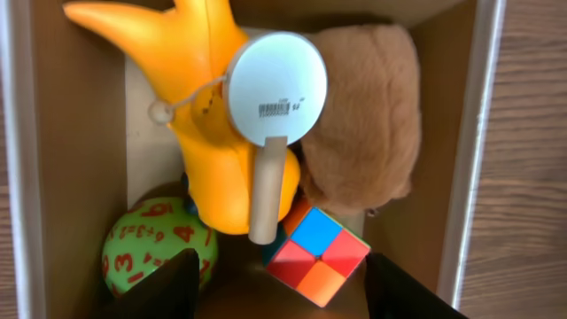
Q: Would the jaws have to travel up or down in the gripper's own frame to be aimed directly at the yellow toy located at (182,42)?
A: up
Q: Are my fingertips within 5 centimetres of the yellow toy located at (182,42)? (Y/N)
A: N
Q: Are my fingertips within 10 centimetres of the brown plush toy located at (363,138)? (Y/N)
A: Y
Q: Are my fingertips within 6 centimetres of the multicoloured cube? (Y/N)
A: N
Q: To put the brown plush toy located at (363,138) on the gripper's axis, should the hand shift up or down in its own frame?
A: up
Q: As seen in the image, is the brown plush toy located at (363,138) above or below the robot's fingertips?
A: above
